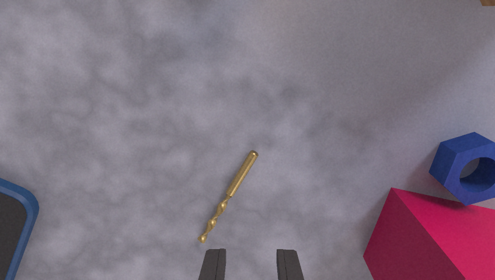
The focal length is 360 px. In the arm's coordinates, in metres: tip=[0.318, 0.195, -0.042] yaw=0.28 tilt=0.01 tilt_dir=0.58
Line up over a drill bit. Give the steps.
Drill bit: at (230, 192)
Where the gripper would land: (250, 202)
Error right in the image: about -0.009 m
Error up in the image: about 0.008 m
Image right, in the arm's axes = (cos(yaw), sin(yaw)) = (cos(0.28), sin(0.28)) = (0.961, 0.276)
Image up, in the arm's axes = (-sin(yaw), cos(yaw)) = (-0.276, 0.961)
Move = error right * image right + error up * image up = -0.009 * (0.961, 0.276) + 0.008 * (-0.276, 0.961) = (-0.011, 0.005) m
New position = tip + move = (0.318, 0.195) + (-0.011, 0.005) = (0.307, 0.200) m
Length of the move = sqrt((-0.011)^2 + 0.005^2) = 0.012 m
Lined up before the move (within 0.02 m)? 0.012 < 0.02, so yes
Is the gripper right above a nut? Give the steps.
Nut: at (456, 160)
Where the gripper would land: (250, 202)
Error right in the image: about 0.084 m
Error up in the image: about 0.027 m
Image right, in the arm's axes = (cos(yaw), sin(yaw)) = (cos(0.28), sin(0.28)) = (0.961, 0.276)
Image up, in the arm's axes = (-sin(yaw), cos(yaw)) = (-0.276, 0.961)
Move = error right * image right + error up * image up = 0.084 * (0.961, 0.276) + 0.027 * (-0.276, 0.961) = (0.073, 0.049) m
New position = tip + move = (0.318, 0.195) + (0.073, 0.049) = (0.391, 0.244) m
Length of the move = sqrt(0.073^2 + 0.049^2) = 0.088 m
Lined up (within 0.02 m)? 0.088 >= 0.02, so no
